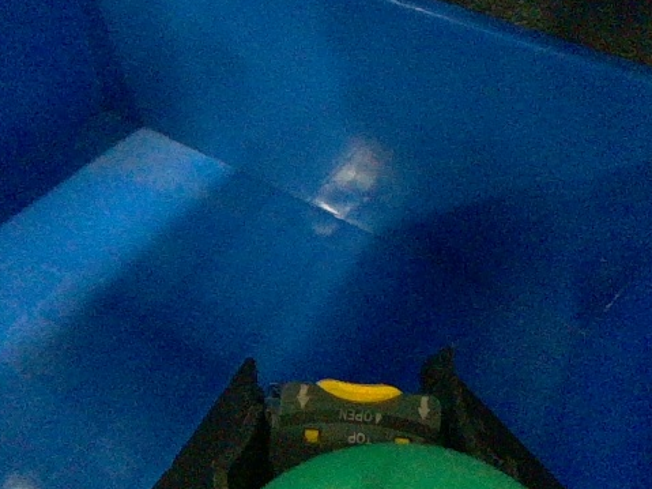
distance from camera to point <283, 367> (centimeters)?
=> 31.5 cm
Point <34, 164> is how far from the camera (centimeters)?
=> 40.9 cm
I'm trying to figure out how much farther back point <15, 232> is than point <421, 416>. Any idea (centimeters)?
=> 27.8 cm
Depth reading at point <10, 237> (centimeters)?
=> 35.9 cm
